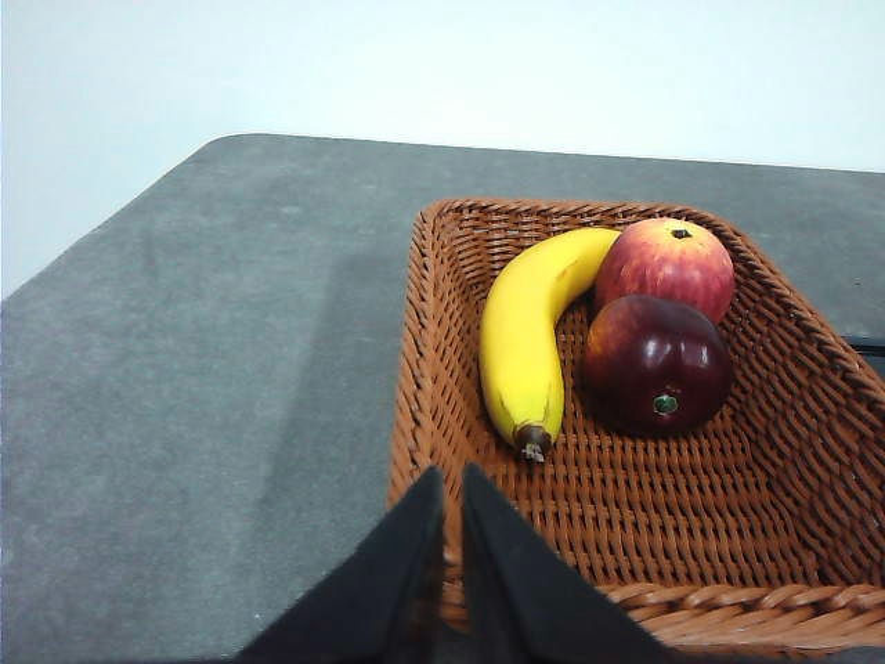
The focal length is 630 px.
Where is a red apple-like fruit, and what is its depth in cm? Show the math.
Position in the image: (667, 267)
Edge pixels: (605, 260), (733, 274)
Span in the image = √((733 − 605)² + (274 − 260)²) = 129 px
Real span ≈ 6.3 cm
Distance from the camera = focal length × real span / span in the image = 630 × 6.3 / 129 = 30.8 cm
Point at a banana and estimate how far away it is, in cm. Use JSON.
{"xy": [528, 334], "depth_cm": 29.0}
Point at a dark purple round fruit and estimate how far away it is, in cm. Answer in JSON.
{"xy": [657, 363], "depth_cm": 26.6}
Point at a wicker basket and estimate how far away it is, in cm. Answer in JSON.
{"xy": [457, 401], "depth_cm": 27.0}
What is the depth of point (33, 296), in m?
0.383
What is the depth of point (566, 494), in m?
0.261
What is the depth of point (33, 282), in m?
0.396
